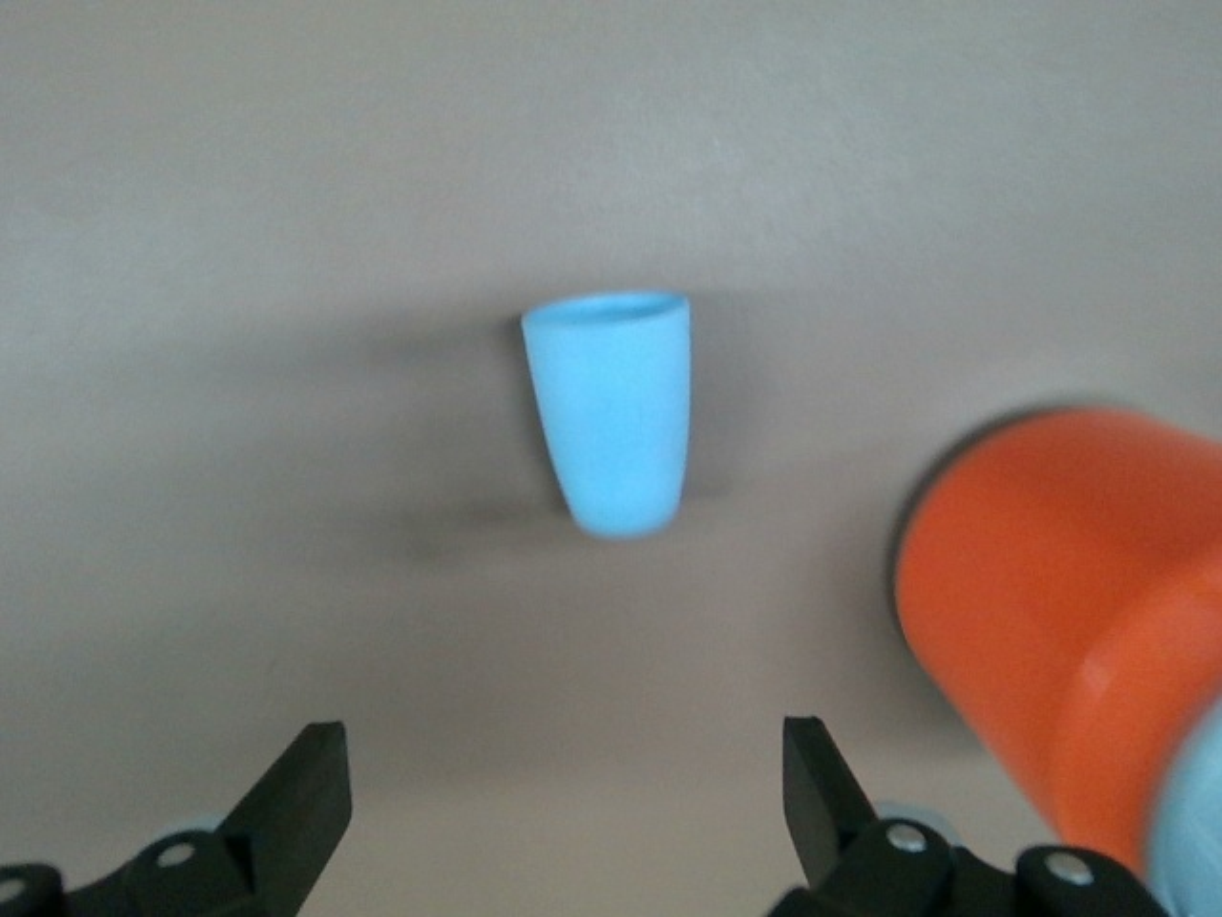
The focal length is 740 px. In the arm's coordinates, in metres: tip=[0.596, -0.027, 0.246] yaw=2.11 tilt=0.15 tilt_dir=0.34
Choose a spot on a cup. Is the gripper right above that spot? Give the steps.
Cup: at (611, 411)
Spot straight below the gripper: (601, 483)
Gap right in the picture ≈ 0.006 m
Gap up in the picture ≈ 0.036 m
Picture right, in the arm's axes = (cos(yaw), sin(yaw)) = (cos(2.11), sin(2.11)) = (-0.513, 0.858)
Picture up, in the arm's axes = (-sin(yaw), cos(yaw)) = (-0.858, -0.513)
Move = gap right × picture right + gap up × picture up = 0.006 × (-0.513, 0.858) + 0.036 × (-0.858, -0.513) = (-0.034, -0.013) m
Goal = tip + move = (0.596, -0.027) + (-0.034, -0.013) = (0.562, -0.040) m
Length of the move = √((-0.034)² + (-0.013)²) = 0.036 m
Lined up (within 0.02 m)? 0.036 ≥ 0.02, so no
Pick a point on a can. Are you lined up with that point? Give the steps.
Can: at (1060, 602)
Spot straight below the gripper: (601, 483)
Gap right in the picture ≈ 0.172 m
Gap up in the picture ≈ -0.020 m
Picture right, in the arm's axes = (cos(yaw), sin(yaw)) = (cos(2.11), sin(2.11)) = (-0.513, 0.858)
Picture up, in the arm's axes = (-sin(yaw), cos(yaw)) = (-0.858, -0.513)
Move = gap right × picture right + gap up × picture up = 0.172 × (-0.513, 0.858) + (-0.020) × (-0.858, -0.513) = (-0.071, 0.158) m
Goal = tip + move = (0.596, -0.027) + (-0.071, 0.158) = (0.525, 0.131) m
Length of the move = √((-0.071)² + 0.158²) = 0.173 m
Lined up (within 0.02 m)? 0.173 ≥ 0.02, so no
